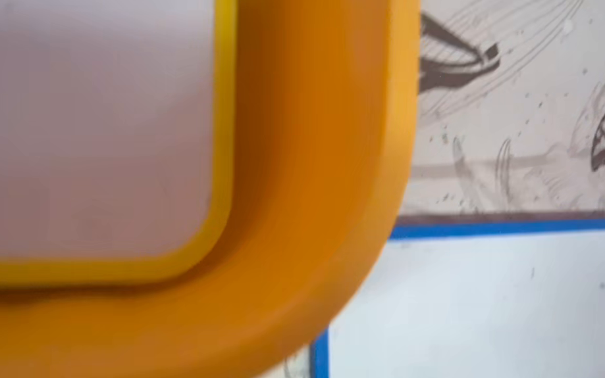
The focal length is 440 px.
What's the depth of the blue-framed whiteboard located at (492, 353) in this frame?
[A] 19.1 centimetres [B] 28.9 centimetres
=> [A] 19.1 centimetres
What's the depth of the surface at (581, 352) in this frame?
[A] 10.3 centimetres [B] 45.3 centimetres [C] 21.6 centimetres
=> [C] 21.6 centimetres
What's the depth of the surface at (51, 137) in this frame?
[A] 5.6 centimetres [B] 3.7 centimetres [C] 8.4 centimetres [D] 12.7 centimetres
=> [D] 12.7 centimetres
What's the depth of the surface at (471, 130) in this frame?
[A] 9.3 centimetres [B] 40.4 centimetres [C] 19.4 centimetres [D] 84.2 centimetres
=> [C] 19.4 centimetres
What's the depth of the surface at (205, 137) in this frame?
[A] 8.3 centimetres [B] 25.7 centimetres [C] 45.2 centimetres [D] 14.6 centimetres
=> [D] 14.6 centimetres
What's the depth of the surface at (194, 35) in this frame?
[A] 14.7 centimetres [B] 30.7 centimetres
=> [A] 14.7 centimetres
